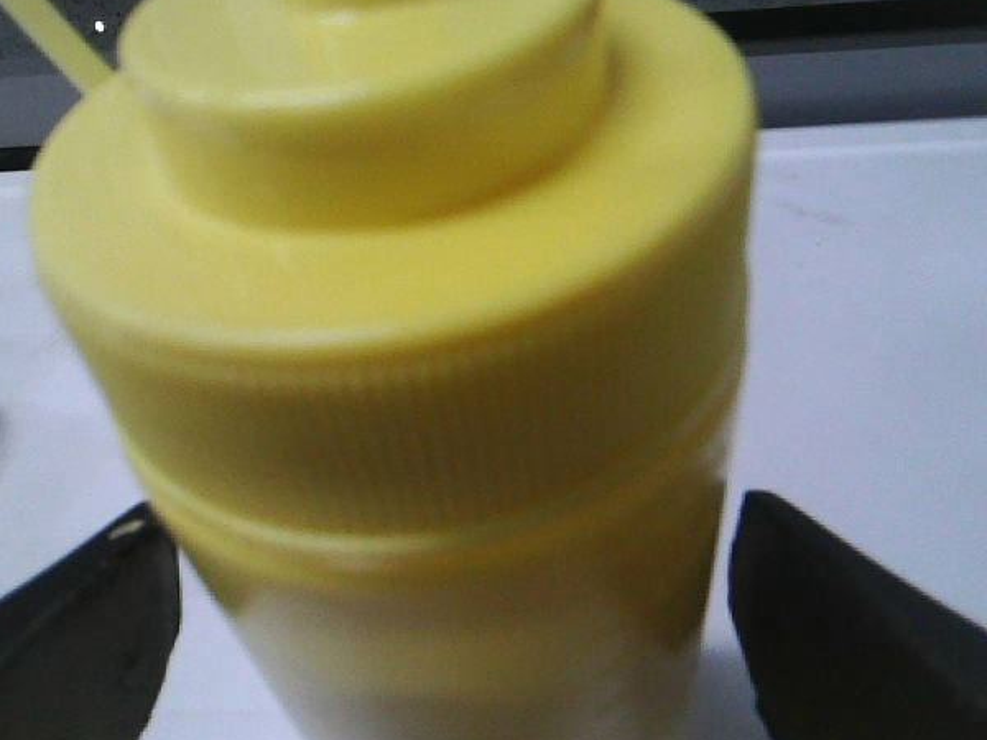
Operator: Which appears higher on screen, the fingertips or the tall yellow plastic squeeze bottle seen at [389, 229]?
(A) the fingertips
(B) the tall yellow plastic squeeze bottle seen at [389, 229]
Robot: B
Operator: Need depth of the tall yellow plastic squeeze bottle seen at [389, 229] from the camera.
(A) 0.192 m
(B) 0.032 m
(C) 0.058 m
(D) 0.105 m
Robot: C
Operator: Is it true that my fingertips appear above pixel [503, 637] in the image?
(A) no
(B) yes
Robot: B
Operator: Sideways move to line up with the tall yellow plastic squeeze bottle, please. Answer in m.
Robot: Left: 0.007 m
